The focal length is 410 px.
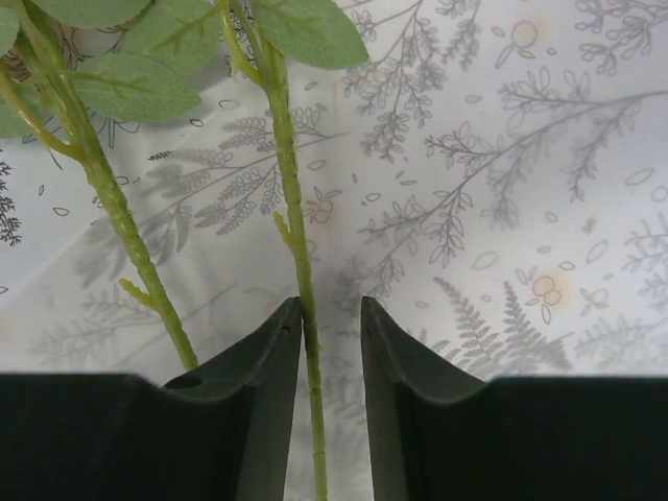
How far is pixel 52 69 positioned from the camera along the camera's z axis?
12.1cm

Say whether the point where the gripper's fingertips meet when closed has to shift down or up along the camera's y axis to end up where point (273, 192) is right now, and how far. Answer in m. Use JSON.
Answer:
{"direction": "up", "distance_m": 0.042}

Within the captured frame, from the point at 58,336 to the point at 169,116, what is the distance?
0.095 m

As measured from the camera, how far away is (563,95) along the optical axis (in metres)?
0.148

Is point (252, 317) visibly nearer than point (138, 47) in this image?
No

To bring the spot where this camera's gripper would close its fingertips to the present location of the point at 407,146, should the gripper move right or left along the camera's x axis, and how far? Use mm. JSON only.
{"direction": "right", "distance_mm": 28}

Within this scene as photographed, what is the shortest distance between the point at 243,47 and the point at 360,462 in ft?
0.550

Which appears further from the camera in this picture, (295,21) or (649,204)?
(649,204)

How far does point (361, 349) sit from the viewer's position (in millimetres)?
154

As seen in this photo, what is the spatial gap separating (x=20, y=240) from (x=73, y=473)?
0.154 m

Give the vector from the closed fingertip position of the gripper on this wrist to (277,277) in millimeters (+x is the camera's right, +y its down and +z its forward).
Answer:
(-20, -11, 6)

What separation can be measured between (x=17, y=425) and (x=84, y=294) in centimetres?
14.0

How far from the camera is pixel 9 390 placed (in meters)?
0.034

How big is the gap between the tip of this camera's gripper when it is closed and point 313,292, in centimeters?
1.1

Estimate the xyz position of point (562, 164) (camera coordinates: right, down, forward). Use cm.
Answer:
(8.6, -3.4, 15.3)

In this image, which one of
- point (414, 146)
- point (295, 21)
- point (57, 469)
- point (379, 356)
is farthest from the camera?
point (414, 146)

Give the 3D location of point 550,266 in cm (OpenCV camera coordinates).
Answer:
(8.5, 0.5, 16.0)

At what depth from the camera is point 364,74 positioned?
0.143 m

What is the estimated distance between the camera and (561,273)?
0.161m

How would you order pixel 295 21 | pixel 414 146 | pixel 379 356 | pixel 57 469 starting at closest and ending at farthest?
1. pixel 57 469
2. pixel 379 356
3. pixel 295 21
4. pixel 414 146

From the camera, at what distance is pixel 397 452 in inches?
2.44

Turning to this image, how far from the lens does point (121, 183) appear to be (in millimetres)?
146

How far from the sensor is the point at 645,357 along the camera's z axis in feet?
0.556

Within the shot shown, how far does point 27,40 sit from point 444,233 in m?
0.146

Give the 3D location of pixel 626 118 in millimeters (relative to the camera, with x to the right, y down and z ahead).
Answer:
(109, -51, 151)

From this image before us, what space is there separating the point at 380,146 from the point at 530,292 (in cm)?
8.3
